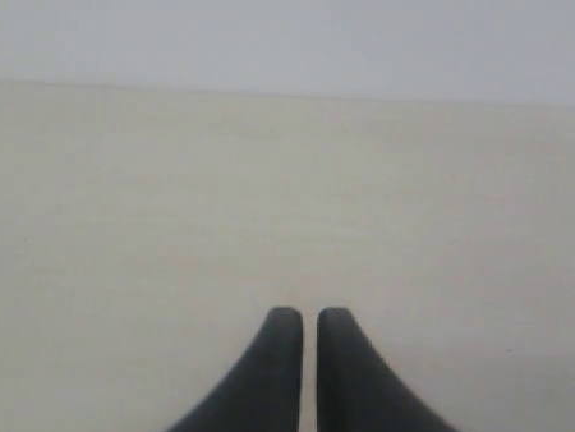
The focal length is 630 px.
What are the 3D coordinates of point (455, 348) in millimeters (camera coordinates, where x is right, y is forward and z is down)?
(99, 369, 78)

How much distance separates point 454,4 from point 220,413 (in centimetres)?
58.9

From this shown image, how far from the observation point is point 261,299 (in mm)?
407

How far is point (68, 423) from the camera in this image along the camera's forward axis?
0.331m

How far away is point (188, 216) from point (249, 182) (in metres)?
0.067

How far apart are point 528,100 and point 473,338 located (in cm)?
35.9

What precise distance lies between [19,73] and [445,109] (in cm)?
44.8

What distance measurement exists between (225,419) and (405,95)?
61.3 cm

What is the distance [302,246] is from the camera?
1.487 feet

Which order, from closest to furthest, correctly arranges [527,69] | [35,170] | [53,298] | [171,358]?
[171,358] < [53,298] < [35,170] < [527,69]

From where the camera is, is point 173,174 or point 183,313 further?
point 173,174

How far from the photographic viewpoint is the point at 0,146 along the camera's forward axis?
1.874ft

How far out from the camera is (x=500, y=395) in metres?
0.340

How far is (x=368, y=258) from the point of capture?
1.452ft

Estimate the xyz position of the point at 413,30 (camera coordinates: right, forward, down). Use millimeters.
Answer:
(124, 616, -184)

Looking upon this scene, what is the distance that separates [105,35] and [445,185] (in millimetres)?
375

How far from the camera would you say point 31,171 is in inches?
21.05

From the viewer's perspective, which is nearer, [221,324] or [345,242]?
[221,324]

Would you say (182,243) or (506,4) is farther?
(506,4)

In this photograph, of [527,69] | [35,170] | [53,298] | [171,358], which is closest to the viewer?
[171,358]

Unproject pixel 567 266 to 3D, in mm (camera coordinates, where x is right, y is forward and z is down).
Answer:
(196, 432, 35)

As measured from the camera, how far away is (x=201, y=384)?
348 mm

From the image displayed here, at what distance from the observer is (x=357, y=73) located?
25.51 inches
